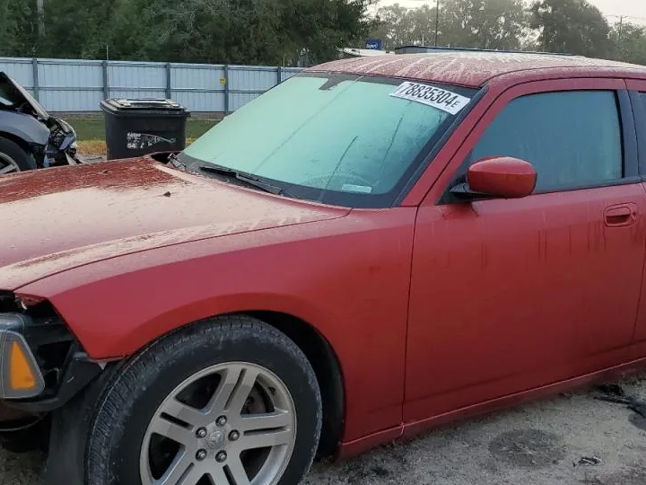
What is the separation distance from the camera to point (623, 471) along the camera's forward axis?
3.51m

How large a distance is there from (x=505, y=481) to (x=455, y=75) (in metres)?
1.62

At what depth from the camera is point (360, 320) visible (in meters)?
3.05

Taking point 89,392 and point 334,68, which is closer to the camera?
point 89,392

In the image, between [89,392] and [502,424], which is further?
[502,424]

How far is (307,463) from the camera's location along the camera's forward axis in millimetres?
3019

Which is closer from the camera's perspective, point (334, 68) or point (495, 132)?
point (495, 132)

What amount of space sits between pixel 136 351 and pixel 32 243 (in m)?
0.52

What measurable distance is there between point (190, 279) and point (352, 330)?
0.64m

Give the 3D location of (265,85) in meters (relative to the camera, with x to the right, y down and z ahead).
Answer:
(-1.88, -5.12, 30.15)

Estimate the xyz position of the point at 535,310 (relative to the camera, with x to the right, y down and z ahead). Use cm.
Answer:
(84, 27, 352)

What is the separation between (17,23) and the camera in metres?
41.4

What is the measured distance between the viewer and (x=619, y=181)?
3.82m

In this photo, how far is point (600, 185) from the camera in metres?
3.76

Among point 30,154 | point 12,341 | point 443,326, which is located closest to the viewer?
point 12,341

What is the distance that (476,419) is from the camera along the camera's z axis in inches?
157

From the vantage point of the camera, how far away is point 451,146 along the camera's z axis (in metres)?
3.34

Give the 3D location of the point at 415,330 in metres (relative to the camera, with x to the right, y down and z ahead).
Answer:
(0.33, 0.32, 3.20)

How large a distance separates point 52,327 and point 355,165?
1.32 meters

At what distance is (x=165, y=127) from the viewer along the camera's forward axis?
9.48 m

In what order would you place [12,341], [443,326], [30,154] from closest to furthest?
1. [12,341]
2. [443,326]
3. [30,154]

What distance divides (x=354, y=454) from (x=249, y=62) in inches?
1425

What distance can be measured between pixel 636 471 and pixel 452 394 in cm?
85
